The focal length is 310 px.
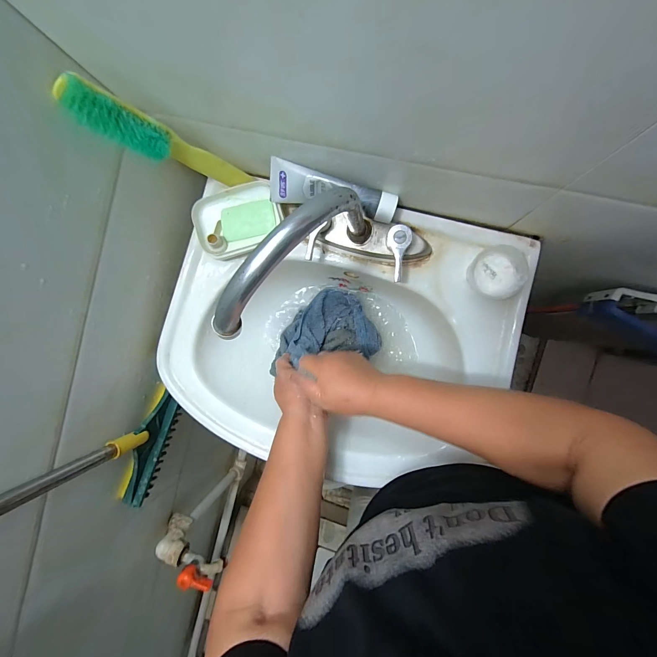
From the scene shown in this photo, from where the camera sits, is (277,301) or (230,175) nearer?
(230,175)

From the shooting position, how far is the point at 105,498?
0.459 meters

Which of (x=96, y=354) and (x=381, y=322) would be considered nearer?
(x=96, y=354)

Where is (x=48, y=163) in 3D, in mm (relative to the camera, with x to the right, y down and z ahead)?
(-246, -145, 273)

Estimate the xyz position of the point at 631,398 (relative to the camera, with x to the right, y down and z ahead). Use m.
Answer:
(1.379, 0.319, 1.413)

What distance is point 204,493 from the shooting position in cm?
75.9

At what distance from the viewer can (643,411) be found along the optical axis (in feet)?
4.549

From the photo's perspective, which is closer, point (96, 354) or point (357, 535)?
point (357, 535)

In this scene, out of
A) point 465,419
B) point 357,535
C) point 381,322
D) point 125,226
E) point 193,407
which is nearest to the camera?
point 357,535

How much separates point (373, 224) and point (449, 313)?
0.155m

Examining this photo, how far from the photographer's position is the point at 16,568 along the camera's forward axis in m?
0.354

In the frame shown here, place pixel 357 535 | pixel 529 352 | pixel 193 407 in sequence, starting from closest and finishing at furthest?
pixel 357 535
pixel 193 407
pixel 529 352

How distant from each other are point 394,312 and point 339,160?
247 millimetres

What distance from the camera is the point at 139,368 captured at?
0.454 meters

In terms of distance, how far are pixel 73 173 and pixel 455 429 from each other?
17.47 inches

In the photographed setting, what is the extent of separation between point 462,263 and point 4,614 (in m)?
0.674

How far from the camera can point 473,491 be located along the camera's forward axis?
0.355 m

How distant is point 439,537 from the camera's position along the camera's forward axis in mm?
212

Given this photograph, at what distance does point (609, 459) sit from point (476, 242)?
0.880 feet

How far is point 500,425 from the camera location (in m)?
0.284

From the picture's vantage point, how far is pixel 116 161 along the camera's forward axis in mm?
330

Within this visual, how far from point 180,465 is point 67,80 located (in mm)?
628

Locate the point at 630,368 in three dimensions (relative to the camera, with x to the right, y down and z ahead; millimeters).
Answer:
(1347, 180, 1382)
